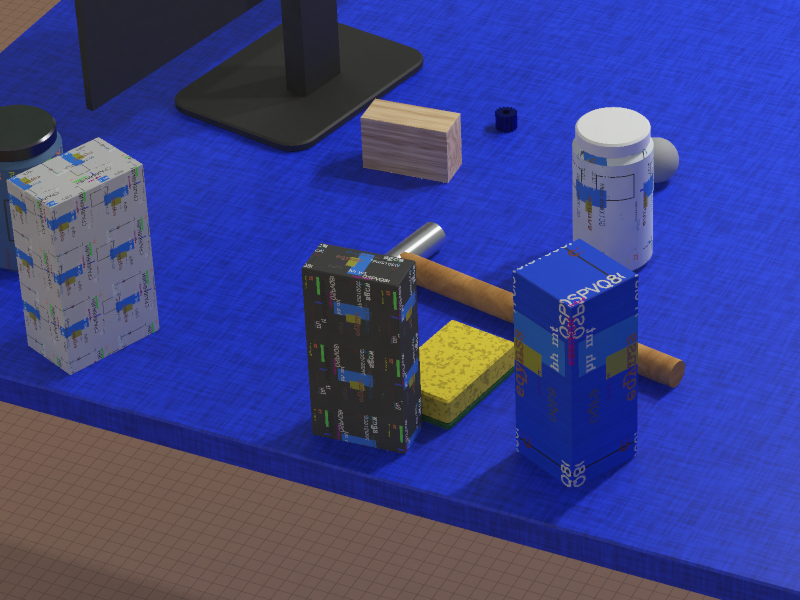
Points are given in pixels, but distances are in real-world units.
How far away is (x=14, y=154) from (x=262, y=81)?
0.392m

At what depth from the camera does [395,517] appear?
368.4 centimetres

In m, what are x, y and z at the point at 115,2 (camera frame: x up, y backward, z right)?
(0.270, -2.773, -0.258)

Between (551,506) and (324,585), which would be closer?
(551,506)

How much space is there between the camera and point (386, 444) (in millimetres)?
2555

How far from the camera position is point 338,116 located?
2.988m

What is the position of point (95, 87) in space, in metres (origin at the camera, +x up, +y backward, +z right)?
(0.194, -2.789, -0.278)

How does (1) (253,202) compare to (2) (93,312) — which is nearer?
(2) (93,312)

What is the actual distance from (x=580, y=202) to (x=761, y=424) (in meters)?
0.288

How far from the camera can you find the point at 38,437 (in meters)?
3.844

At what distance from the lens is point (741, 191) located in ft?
9.408

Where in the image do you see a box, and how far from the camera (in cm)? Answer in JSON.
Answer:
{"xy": [363, 347], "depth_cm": 250.6}

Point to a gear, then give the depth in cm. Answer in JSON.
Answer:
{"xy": [506, 119], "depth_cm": 296.3}

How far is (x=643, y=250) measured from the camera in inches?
108.37

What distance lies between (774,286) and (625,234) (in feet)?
0.465

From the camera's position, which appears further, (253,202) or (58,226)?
(253,202)

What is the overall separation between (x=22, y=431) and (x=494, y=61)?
104.3 centimetres

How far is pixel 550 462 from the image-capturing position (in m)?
2.514

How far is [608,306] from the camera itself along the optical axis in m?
2.430
